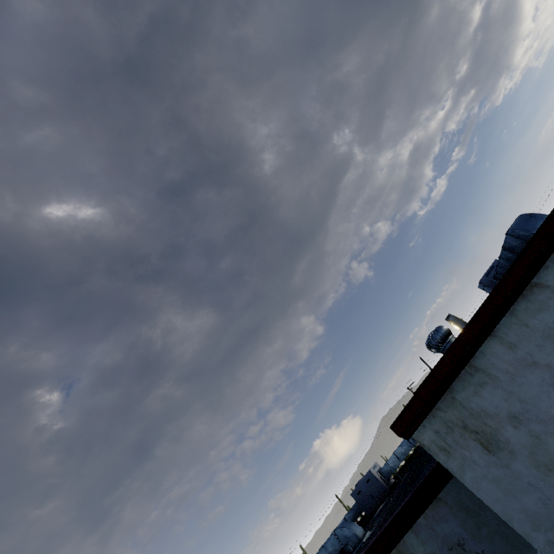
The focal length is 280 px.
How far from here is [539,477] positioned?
9.91ft

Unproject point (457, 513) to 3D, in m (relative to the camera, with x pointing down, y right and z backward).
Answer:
(3.88, 2.96, -4.54)

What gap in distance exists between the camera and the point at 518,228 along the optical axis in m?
5.59

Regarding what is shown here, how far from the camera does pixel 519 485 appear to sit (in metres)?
3.10

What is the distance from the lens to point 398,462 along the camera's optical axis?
1095 centimetres

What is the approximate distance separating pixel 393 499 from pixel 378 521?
792mm

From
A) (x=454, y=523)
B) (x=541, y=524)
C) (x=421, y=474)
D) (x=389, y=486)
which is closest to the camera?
(x=541, y=524)

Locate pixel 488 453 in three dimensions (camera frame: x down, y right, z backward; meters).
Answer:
(2.09, 2.52, -3.29)

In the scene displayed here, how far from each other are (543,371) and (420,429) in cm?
158

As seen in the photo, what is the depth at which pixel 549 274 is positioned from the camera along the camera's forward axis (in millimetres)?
3303

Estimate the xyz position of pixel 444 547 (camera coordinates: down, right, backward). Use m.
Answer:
(4.44, 2.75, -4.55)

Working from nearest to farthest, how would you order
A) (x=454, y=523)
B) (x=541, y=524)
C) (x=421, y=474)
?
(x=541, y=524), (x=454, y=523), (x=421, y=474)

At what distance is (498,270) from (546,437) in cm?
726

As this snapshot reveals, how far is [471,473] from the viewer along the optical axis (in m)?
3.34

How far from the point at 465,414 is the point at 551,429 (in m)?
0.79

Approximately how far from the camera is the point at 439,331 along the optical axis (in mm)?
5703

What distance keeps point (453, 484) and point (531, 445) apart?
2.21m

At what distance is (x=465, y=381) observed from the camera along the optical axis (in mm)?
3551

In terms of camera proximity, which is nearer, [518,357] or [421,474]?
[518,357]

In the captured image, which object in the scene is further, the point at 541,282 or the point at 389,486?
the point at 389,486

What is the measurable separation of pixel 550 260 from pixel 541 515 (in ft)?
9.19

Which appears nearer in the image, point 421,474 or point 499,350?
point 499,350

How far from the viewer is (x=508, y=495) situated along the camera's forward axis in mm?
3129
